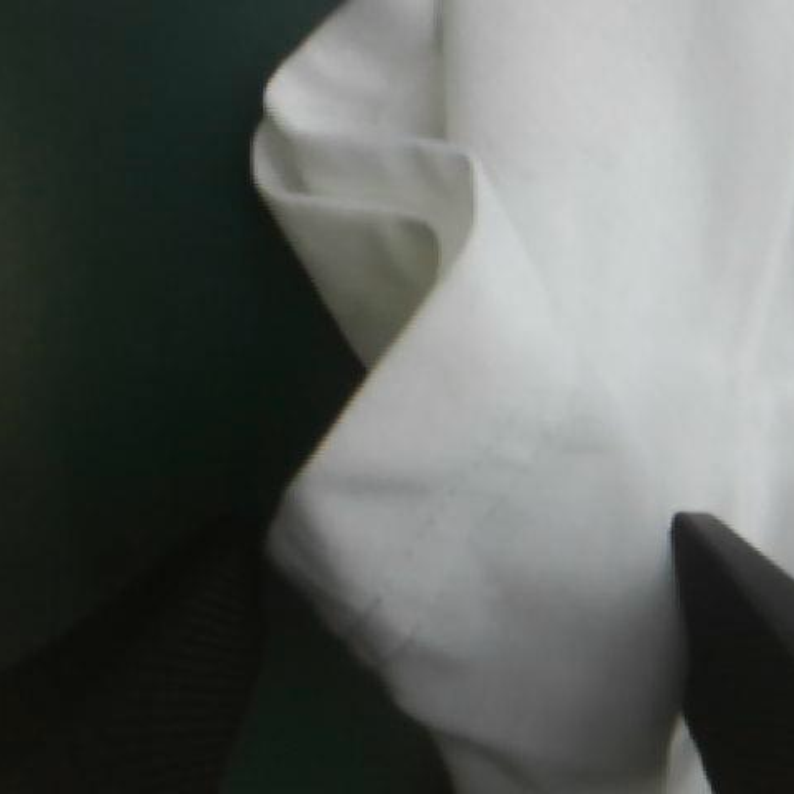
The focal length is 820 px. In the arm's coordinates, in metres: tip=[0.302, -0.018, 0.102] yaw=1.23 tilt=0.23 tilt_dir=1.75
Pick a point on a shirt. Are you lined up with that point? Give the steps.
Shirt: at (487, 495)
Spot straight below the gripper: (473, 571)
Error right in the image ≈ -0.002 m
Error up in the image ≈ 0.020 m
Image right, in the arm's axes = (cos(yaw), sin(yaw)) = (cos(1.23), sin(1.23)) = (0.334, 0.942)
Image up, in the arm's axes = (-sin(yaw), cos(yaw)) = (-0.942, 0.334)
Move = error right * image right + error up * image up = -0.002 * (0.334, 0.942) + 0.020 * (-0.942, 0.334) = (-0.020, 0.005) m
New position = tip + move = (0.302, -0.018) + (-0.020, 0.005) = (0.282, -0.013) m
Distance to move = sqrt((-0.020)^2 + 0.005^2) = 0.021 m
Lined up (within 0.02 m)? 0.021 >= 0.02, so no
